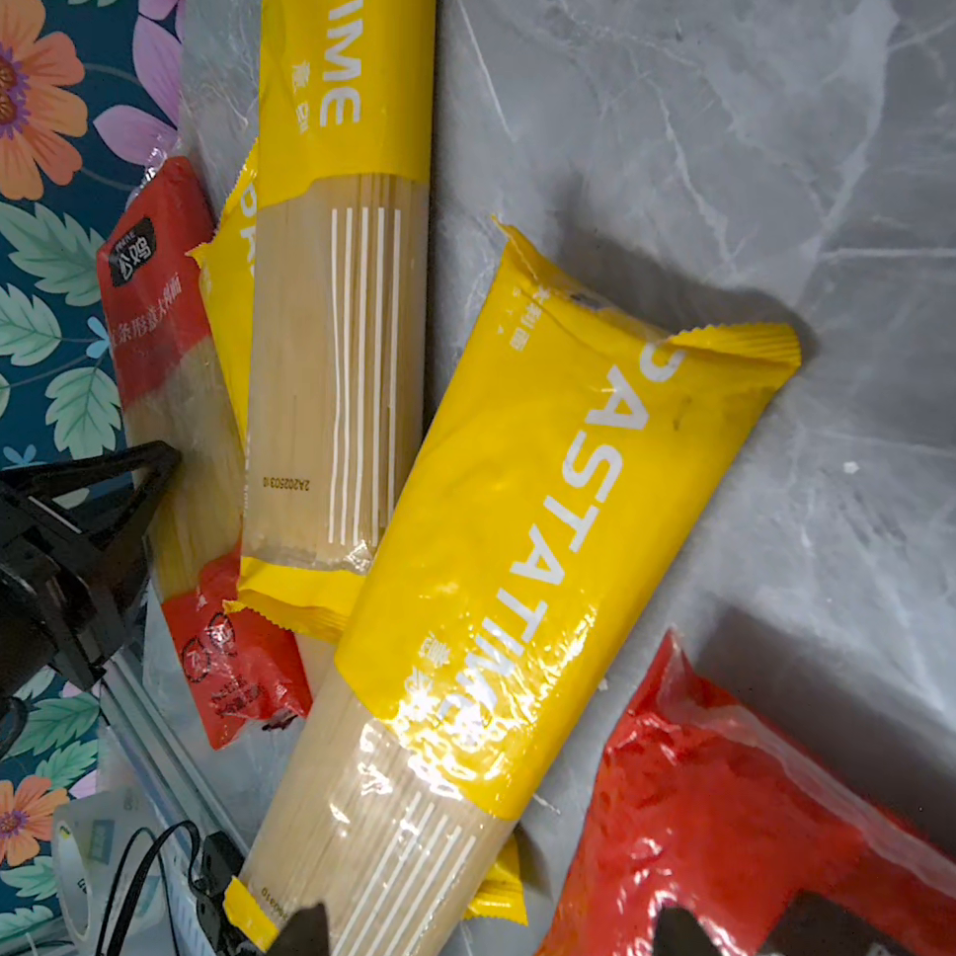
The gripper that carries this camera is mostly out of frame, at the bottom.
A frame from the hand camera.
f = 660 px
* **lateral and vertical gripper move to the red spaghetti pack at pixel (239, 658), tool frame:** Left: 11.0 cm, down: 8.8 cm.
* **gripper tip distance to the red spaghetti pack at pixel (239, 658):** 24.0 cm.
